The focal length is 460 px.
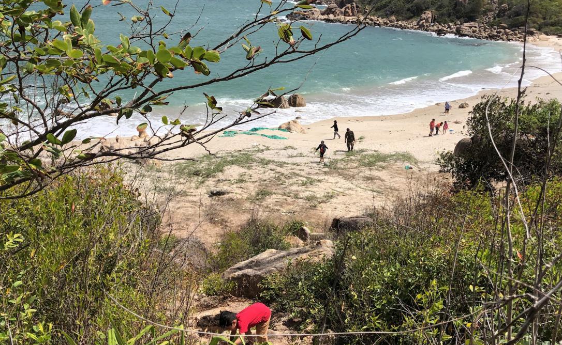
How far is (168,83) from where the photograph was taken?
3586 cm

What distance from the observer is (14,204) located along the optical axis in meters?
4.11

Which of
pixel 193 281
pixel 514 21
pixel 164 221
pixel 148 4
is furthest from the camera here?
pixel 514 21

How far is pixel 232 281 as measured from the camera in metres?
7.36

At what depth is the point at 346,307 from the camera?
5.04 m

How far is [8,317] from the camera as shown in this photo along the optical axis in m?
2.91

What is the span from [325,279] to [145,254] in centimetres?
263

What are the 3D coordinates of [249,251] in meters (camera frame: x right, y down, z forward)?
(-0.66, 1.68, 9.63)

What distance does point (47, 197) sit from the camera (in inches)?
173

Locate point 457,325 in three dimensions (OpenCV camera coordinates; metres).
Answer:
(1.46, 1.27, 3.72)

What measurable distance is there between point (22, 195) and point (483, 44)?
250 ft

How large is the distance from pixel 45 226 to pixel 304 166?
14993mm

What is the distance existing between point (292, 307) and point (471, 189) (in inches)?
294

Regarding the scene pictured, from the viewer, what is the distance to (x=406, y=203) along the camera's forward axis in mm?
8917

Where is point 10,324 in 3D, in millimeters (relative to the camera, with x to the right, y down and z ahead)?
(-1851, 1040, 3156)

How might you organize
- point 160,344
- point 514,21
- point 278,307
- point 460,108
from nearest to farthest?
point 160,344
point 278,307
point 460,108
point 514,21

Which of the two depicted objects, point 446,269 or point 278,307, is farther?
point 278,307

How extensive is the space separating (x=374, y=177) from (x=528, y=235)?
16006mm

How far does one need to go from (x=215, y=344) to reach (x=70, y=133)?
1208 mm

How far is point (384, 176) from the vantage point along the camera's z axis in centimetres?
1721

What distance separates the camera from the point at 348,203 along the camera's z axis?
14.5m

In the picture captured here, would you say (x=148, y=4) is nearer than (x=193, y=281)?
Yes

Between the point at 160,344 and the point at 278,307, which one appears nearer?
the point at 160,344
